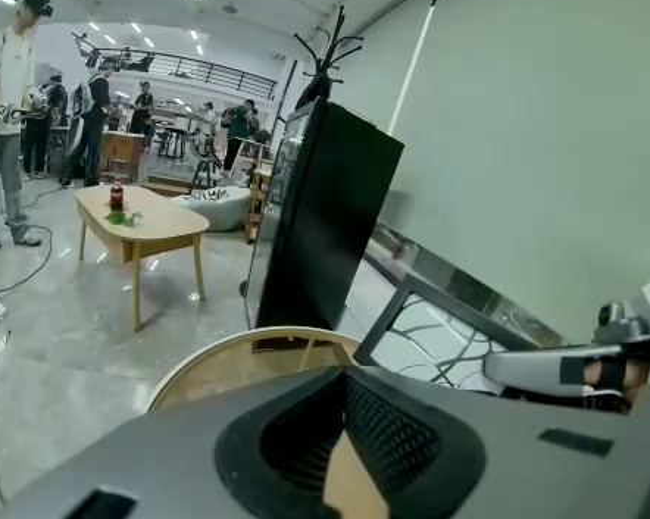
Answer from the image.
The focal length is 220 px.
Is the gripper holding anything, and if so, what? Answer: It doesn't appear to be holding anything.
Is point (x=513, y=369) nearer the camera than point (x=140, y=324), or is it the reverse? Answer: Closer: point (x=513, y=369)
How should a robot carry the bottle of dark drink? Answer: Grip it gently and keep it upright.
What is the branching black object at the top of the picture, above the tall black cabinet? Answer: It looks like a black coat stand with curved hooks.
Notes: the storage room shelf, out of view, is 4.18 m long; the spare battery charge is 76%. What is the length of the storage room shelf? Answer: 4.18 m
